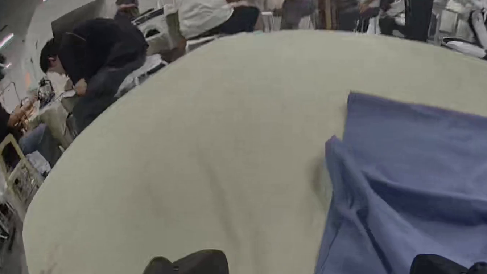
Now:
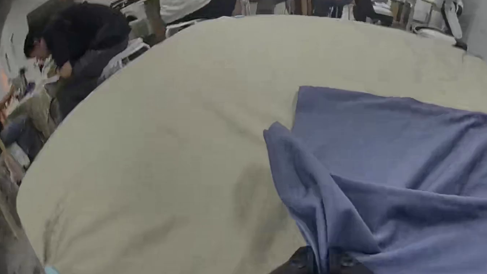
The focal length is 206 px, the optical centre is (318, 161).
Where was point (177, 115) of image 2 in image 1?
[165, 167]
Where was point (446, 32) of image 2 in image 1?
[474, 43]
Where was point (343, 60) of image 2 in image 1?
[374, 87]
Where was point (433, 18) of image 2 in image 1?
[460, 28]
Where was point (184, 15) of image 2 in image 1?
[204, 30]
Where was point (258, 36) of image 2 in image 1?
[275, 55]
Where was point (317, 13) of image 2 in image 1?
[342, 27]
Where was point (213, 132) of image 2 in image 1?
[200, 201]
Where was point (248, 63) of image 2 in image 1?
[257, 92]
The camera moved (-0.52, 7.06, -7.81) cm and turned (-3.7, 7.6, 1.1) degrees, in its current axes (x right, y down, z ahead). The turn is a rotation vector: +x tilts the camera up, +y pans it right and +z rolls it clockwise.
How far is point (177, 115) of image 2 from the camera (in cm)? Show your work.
Same point in image 1: (165, 167)
Lens distortion: too large to triangulate
Estimated depth ≈ 27.3 cm
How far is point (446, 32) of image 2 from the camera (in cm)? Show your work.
Same point in image 1: (474, 43)
Lens distortion: too large to triangulate
Estimated depth ≈ 199.8 cm
